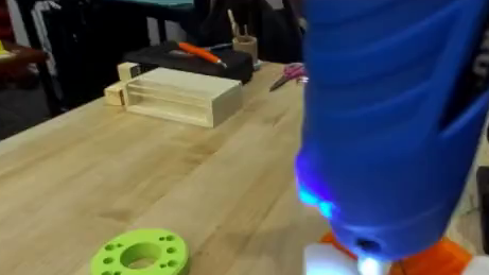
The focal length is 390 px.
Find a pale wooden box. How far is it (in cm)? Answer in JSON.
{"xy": [179, 96], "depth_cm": 67.6}
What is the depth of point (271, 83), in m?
0.881
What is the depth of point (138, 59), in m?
0.790
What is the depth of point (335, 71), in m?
0.097
